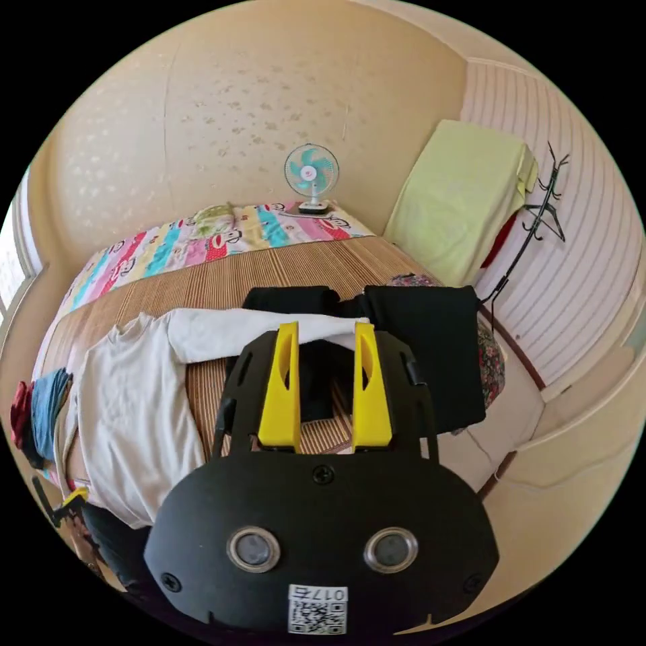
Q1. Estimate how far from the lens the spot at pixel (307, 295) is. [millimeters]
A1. Roughly 534 millimeters.

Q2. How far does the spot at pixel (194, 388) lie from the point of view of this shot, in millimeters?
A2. Roughly 416 millimeters.

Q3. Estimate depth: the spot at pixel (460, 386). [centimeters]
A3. Roughly 37.4 centimeters.

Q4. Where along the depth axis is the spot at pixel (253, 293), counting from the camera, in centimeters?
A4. Roughly 54.9 centimeters.

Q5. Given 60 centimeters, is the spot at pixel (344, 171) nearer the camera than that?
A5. No.

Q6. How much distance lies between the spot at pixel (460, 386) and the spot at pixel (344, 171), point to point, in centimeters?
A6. Roughly 181.5 centimeters.

